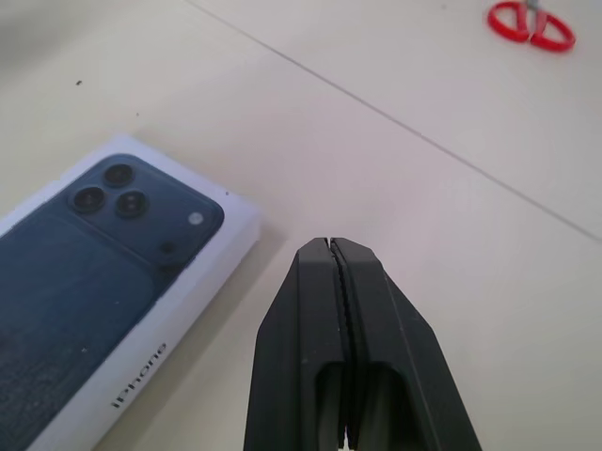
**Question:** Looking at this photo, is pixel (98, 410) or pixel (155, 244) farther from where the picture was taken?
**Answer:** Pixel (155, 244) is more distant.

**Question:** For the log: distance between pixel (184, 336) and the white box near (188, 310), in centimeters?
**Answer:** approx 1.9 cm

**Question:** Report the point-to-point distance between pixel (155, 244) and pixel (187, 211). (Unit: centimeters)
**Answer:** Just about 2.3 cm.

**Question:** Report the depth value at the white box near (188, 310). (Unit: centimeters)
**Answer:** I'd estimate 16.8 cm.

**Question:** What's the distance to pixel (264, 256) from the camera position, in centimeters?
**Answer:** That's 20.9 cm.

**Question:** How far back from the lens is pixel (184, 336), in centimeters?
**Answer:** About 17.8 cm.

**Question:** Q: distance between pixel (185, 304) and pixel (98, 410), in centimeters?
**Answer:** Close to 5.0 cm.

**Question:** Pixel (122, 241) is how far from pixel (264, 256), in centimeters?
**Answer:** Close to 7.4 cm.

